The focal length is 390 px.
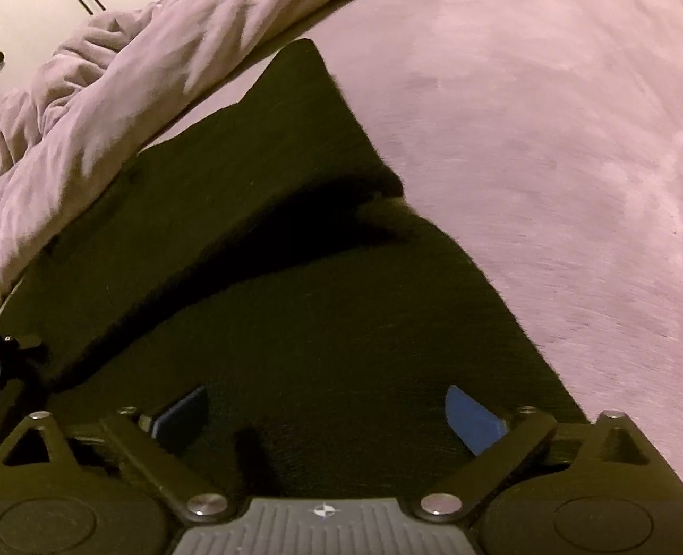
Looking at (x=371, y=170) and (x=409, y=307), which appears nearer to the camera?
(x=409, y=307)

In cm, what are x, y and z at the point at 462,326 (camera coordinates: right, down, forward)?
(4.8, 1.9, 15.1)

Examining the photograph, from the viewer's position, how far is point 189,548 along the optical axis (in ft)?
0.14

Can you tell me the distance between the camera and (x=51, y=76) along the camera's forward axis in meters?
0.58

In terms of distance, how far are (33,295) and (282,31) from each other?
46.3 centimetres

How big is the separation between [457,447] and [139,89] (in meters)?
0.51

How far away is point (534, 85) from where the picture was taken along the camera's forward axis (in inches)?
8.60

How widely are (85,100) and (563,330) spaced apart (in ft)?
1.95

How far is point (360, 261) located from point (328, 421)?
0.258 feet

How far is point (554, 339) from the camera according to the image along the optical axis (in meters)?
0.14

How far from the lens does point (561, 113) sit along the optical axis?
0.647 feet

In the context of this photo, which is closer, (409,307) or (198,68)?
(409,307)

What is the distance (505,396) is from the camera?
0.12 m

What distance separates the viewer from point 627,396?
111 mm

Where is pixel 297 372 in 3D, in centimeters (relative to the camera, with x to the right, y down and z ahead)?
(-2.0, 4.2, 17.3)

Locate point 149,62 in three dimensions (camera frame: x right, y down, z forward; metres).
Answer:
(-0.239, -0.277, 0.410)

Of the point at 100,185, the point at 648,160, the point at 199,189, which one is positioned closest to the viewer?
the point at 648,160

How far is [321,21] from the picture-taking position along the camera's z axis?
17.42 inches

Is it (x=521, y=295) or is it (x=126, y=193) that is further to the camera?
(x=126, y=193)

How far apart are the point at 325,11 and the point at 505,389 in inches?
20.62

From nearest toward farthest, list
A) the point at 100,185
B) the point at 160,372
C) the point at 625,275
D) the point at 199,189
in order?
the point at 625,275, the point at 160,372, the point at 199,189, the point at 100,185

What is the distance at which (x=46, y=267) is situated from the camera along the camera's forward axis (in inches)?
15.30

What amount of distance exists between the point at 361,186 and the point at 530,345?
114mm
